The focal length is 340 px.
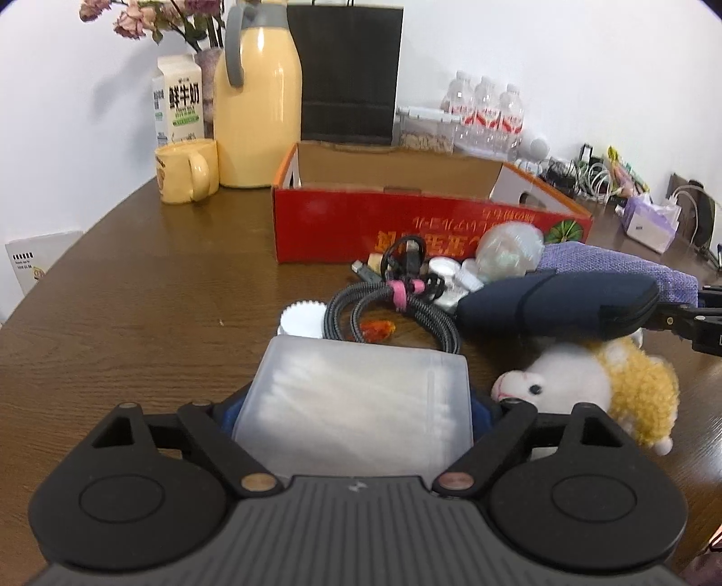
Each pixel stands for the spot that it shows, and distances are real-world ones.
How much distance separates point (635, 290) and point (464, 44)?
71.9cm

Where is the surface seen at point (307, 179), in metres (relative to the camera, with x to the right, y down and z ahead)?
(-0.076, -0.178, 0.468)

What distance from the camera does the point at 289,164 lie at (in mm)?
349

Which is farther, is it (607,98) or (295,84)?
(607,98)

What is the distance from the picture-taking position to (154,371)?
7.26 inches

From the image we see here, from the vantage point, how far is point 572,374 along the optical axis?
14.3 cm

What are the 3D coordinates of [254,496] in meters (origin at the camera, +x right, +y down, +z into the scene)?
(-0.020, 0.038, 0.055)

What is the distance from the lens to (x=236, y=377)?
0.19 metres

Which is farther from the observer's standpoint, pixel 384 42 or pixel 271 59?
pixel 384 42

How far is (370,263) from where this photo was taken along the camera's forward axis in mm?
287

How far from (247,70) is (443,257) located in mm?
365

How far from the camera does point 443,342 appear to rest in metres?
0.22

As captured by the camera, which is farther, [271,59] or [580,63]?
[580,63]

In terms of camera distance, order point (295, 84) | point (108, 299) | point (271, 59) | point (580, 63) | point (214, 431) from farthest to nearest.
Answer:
point (580, 63) > point (295, 84) > point (271, 59) > point (108, 299) > point (214, 431)

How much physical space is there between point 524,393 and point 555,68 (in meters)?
0.87

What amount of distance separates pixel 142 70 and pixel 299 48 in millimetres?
387

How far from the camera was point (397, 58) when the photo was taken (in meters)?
0.49

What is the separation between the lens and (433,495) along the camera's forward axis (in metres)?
0.06

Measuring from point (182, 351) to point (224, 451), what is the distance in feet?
0.52

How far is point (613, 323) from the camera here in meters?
0.13

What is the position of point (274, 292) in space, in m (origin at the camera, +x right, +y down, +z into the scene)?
(-0.067, -0.006, 0.262)

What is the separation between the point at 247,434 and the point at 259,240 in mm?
262

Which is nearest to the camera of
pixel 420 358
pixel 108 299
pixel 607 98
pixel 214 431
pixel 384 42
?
pixel 214 431
